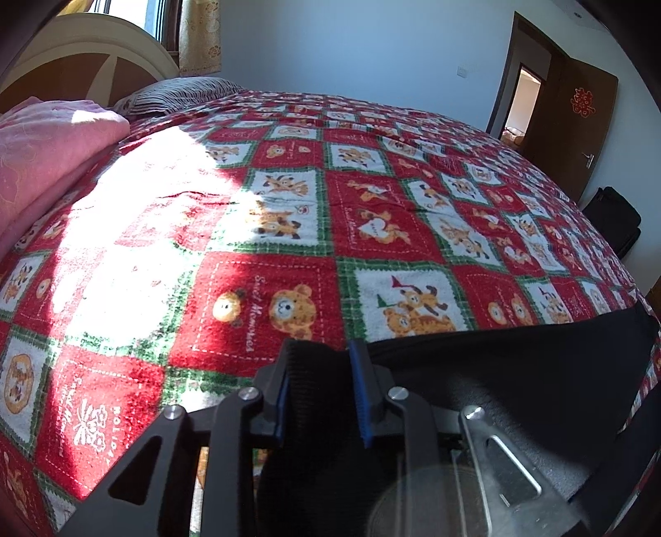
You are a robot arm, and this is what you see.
* **depth offset point (262, 219) relative to point (504, 397):** 9.3 centimetres
* **direct distance the red patchwork bedspread located at (289, 207)–point (288, 233):** 4.0 centimetres
